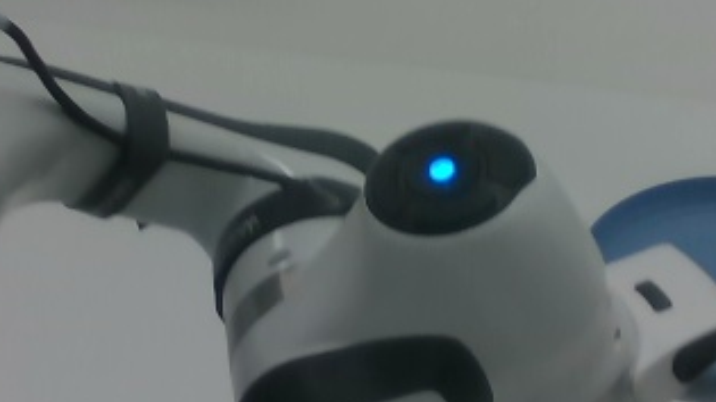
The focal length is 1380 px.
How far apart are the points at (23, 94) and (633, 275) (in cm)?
30.7
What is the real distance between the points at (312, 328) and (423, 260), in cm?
6.1
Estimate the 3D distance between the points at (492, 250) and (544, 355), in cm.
6.6
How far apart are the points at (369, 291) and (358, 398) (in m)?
0.045
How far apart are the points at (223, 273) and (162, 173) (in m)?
0.056
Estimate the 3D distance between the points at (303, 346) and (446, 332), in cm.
6.1
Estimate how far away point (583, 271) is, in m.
0.582
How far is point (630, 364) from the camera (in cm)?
62.5
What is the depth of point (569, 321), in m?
0.584
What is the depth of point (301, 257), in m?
0.617
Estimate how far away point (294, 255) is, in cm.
61.9
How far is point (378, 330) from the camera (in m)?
0.576
